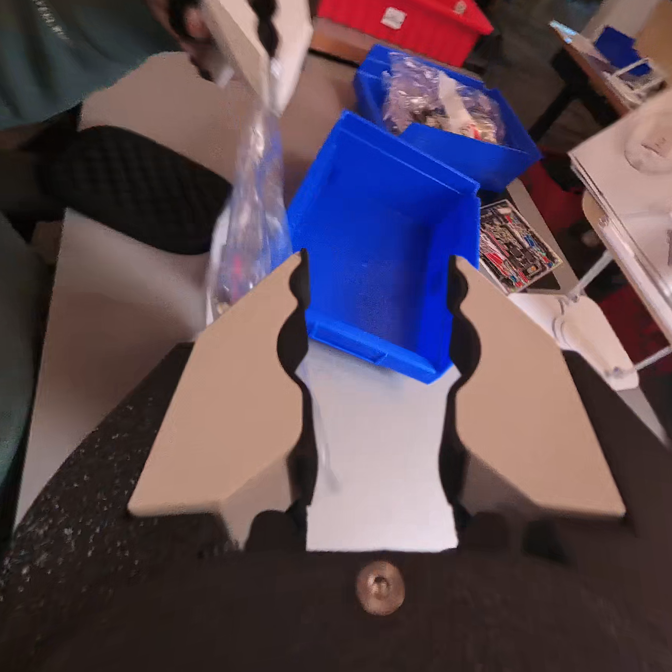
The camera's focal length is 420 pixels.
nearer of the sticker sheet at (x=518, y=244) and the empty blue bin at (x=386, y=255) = empty blue bin
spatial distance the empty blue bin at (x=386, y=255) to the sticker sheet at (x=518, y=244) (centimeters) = 29.0
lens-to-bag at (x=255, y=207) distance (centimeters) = 23.7
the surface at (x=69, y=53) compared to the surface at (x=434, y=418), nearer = surface at (x=69, y=53)
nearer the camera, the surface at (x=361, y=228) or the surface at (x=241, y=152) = surface at (x=241, y=152)
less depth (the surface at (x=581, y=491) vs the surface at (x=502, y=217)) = surface at (x=581, y=491)
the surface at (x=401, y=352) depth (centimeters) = 42.4
